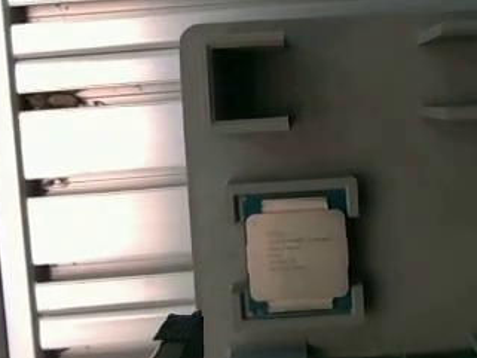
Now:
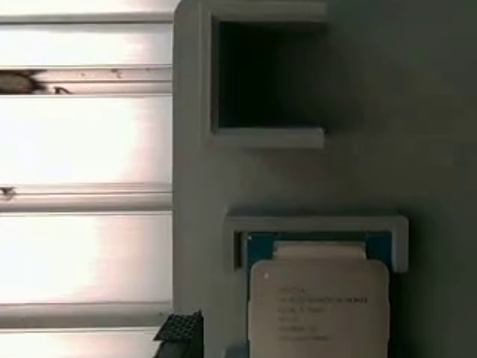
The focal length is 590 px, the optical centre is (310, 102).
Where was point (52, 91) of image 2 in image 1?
[92, 104]
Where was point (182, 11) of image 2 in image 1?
[184, 39]
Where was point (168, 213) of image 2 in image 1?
[184, 187]
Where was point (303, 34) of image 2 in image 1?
[274, 51]
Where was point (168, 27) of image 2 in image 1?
[175, 51]
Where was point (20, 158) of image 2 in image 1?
[73, 154]
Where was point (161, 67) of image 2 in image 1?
[172, 81]
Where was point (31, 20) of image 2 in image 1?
[75, 52]
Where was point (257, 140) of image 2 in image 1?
[243, 127]
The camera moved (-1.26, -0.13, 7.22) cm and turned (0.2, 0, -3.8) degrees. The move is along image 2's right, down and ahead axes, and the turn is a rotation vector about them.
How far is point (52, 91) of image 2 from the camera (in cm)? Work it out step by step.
Same point in image 1: (92, 104)
Lens distortion: small
With the camera's turn undone = (92, 104) rotated by (-0.2, 0, 3.8) degrees = (92, 92)
Shift in x = 92 - 52 = 40 px
Pixels from centre = 92 - 310 = -218 px
Depth = (focal length × move right - pixels from centre × move ahead) / shift = (590 × (-1.26) - (-218) × 7.22) / 40 = (-743.4 - (-1573.96)) / 40 = 830.56 / 40 = 20.8 cm
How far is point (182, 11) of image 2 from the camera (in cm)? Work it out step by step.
Same point in image 1: (184, 39)
Lens distortion: small
With the camera's turn undone = (184, 39) rotated by (-0.2, 0, 3.8) degrees = (188, 33)
Shift in y = 33 - 11 = 22 px
Pixels from centre = 33 - 102 = -69 px
Depth = (focal length × move down - pixels from centre × move ahead) / shift = (590 × (-0.13) - (-69) × 7.22) / 22 = (-76.7 - (-498.18)) / 22 = 421.48 / 22 = 19.2 cm
